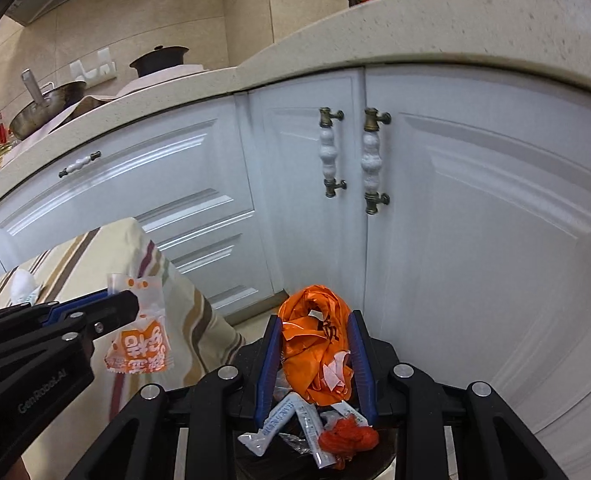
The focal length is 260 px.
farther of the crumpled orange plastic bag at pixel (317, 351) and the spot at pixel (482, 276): The spot at pixel (482, 276)
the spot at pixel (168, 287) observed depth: 36.5 centimeters
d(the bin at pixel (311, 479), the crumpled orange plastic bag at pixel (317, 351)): 31.7 centimeters
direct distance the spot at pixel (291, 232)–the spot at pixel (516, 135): 52.8 centimeters
